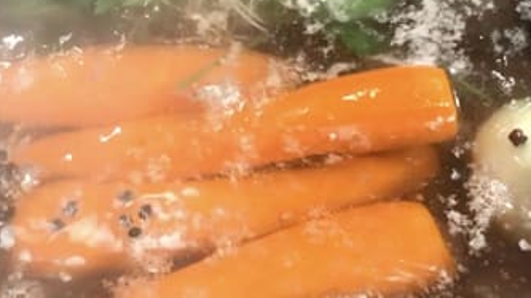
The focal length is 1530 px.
length (the orange carrot near 260,131)	155 mm.
